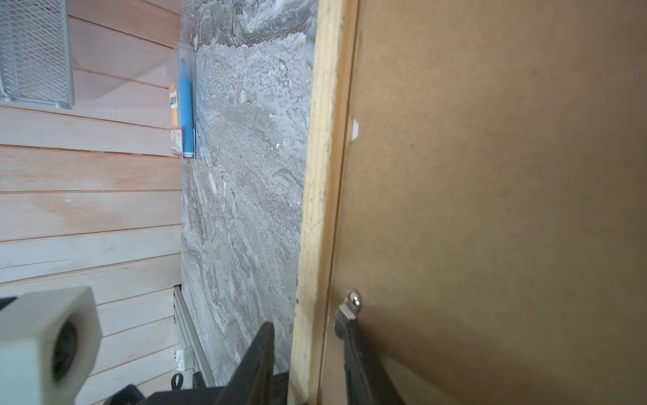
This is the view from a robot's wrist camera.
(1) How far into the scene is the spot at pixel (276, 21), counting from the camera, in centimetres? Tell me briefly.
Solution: Approximately 14.9 centimeters.
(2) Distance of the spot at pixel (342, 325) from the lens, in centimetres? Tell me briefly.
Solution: 9.3 centimeters or so.
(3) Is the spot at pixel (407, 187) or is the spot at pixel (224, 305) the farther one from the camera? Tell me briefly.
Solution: the spot at pixel (224, 305)
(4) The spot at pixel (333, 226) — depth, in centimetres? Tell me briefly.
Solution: The camera is 9.3 centimeters from the spot at pixel (333, 226).
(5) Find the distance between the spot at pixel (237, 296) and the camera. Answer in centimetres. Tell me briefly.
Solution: 22.2 centimeters, roughly.
